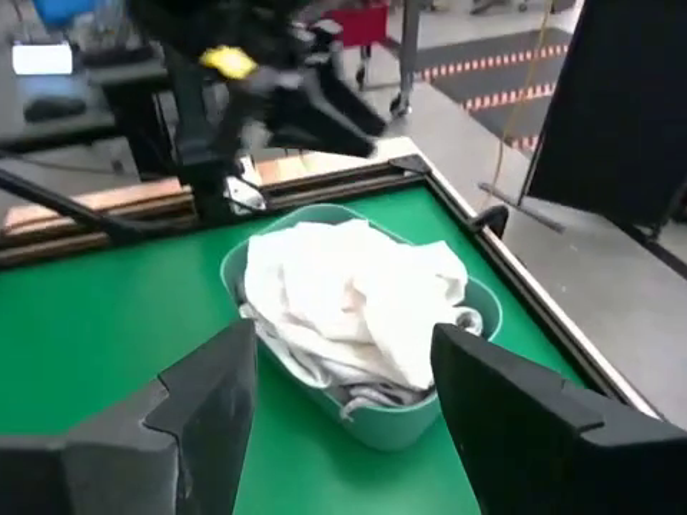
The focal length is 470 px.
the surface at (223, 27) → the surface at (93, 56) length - 75.9 centimetres
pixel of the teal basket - (412, 417)
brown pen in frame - no
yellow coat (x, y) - not in the image
